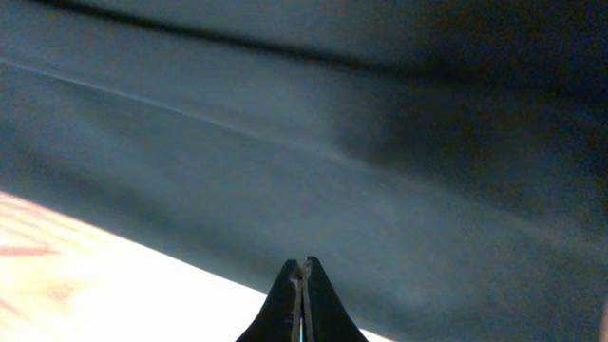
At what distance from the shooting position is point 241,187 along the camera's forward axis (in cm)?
16.2

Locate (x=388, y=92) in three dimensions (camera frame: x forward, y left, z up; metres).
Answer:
(0.133, -0.038, 0.033)

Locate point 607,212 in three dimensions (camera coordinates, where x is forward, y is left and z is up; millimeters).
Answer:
(125, -125, -17)

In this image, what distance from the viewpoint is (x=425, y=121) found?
133 mm

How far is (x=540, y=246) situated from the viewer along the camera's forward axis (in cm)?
13.4

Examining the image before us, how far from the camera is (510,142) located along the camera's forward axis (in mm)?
127

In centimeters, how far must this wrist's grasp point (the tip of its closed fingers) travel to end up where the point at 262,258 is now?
7.9

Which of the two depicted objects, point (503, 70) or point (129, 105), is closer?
point (503, 70)

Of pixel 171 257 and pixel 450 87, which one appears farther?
pixel 171 257

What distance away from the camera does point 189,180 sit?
0.168 m

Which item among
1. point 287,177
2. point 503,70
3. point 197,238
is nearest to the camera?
point 503,70

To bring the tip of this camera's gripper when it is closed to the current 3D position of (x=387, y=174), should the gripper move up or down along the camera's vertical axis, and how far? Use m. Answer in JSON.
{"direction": "up", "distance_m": 0.033}

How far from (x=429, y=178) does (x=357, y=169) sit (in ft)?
0.105

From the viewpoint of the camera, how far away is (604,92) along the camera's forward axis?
0.115m

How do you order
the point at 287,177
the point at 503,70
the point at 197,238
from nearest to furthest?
the point at 503,70
the point at 287,177
the point at 197,238

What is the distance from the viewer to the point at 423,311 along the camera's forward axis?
0.155 meters

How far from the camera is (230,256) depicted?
174 millimetres

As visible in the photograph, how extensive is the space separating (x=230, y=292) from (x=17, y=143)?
0.161 meters

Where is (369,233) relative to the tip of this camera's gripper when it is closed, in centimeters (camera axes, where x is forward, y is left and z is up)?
(5.6, -3.3, 0.4)

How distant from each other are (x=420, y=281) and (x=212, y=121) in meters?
0.131

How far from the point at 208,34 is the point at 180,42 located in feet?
0.050

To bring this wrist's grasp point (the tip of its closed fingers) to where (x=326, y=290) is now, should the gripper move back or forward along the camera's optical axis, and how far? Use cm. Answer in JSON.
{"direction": "back", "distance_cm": 2.3}

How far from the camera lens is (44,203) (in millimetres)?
199

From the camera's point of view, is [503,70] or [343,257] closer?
[503,70]

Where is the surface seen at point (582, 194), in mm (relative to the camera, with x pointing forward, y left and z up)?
(125, -115, -10)

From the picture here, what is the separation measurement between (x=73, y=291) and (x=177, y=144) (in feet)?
0.475

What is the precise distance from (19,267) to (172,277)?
0.422 feet
